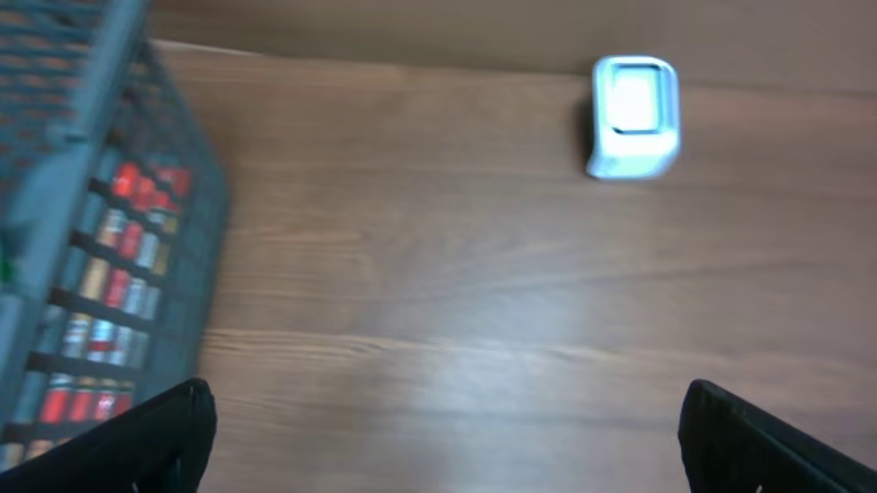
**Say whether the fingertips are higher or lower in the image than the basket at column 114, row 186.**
lower

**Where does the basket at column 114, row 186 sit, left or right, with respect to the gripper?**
left

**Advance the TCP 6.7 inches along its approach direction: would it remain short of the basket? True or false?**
true

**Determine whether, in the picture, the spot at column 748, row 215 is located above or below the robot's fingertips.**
above

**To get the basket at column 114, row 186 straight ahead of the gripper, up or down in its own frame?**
down

